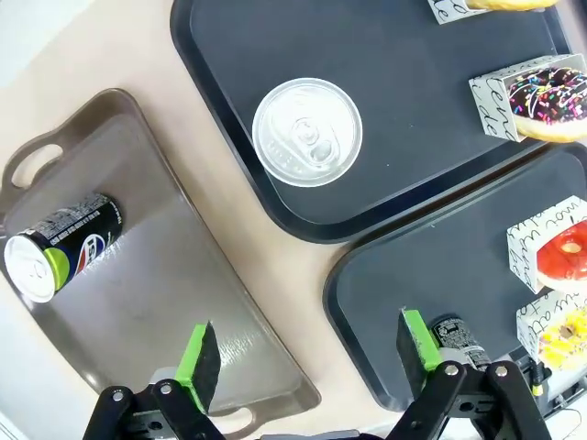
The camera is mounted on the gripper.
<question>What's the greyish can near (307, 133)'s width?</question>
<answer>5.0 centimeters, roughly.</answer>
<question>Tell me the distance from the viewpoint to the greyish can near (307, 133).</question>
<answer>I'd say 14.8 centimeters.</answer>
